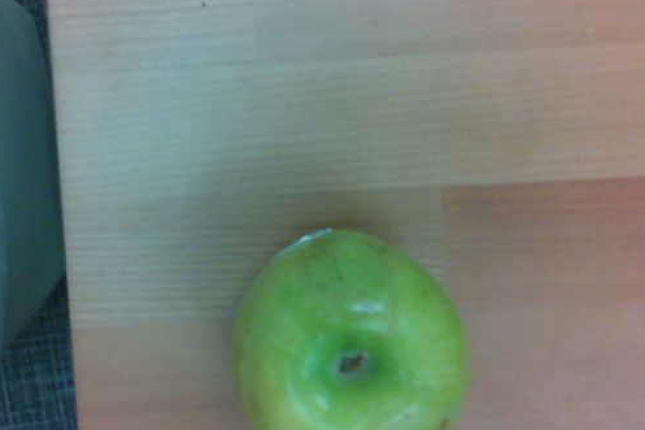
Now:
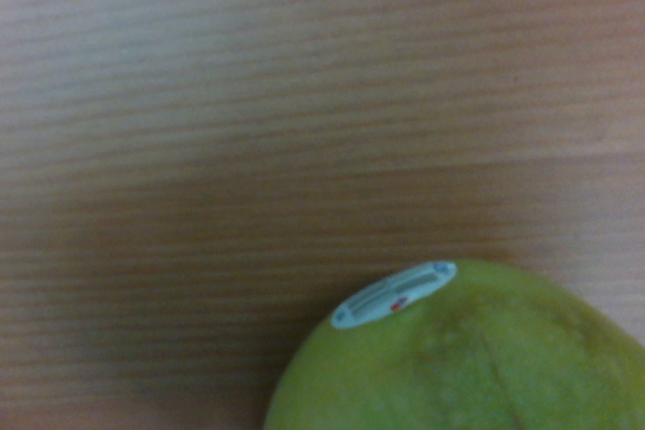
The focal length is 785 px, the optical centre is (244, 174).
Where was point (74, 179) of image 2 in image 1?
[126, 193]
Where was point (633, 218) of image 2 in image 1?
[429, 223]
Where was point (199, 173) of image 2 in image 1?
[192, 191]
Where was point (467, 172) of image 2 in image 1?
[337, 194]
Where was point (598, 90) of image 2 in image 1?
[404, 151]
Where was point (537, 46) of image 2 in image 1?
[370, 127]
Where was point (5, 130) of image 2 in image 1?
[92, 165]
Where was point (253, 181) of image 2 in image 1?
[222, 196]
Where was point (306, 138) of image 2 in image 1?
[250, 173]
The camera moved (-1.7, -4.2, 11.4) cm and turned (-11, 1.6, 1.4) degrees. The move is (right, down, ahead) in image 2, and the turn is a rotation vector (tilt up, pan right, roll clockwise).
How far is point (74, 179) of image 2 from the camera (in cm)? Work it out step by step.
Match in image 1: (126, 193)
Lens distortion: small
Without the rotation = (126, 193) rotated by (11, -1.6, -1.4) degrees = (100, 44)
Disparity in y = 44 - 179 = -135 px
Pixels from centre = 44 - 174 = -130 px
Depth = (focal length * move down - pixels from centre * move ahead) / disparity = (785 * (-4.2) - (-130) * 11.4) / (-135) = (-3297 - (-1482)) / (-135) = -1815 / (-135) = 13.4 cm
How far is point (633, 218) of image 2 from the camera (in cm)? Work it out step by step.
Match in image 1: (429, 223)
Lens distortion: small
Without the rotation = (429, 223) rotated by (11, -1.6, -1.4) degrees = (406, 68)
Disparity in x = 406 - 633 = -227 px
Pixels from centre = 406 - 244 = 162 px
Depth = (focal length * move right - pixels from centre * move ahead) / disparity = (785 * (-1.7) - 162 * 11.4) / (-227) = (-1334.5 - 1846.8) / (-227) = -3181.3 / (-227) = 14.0 cm
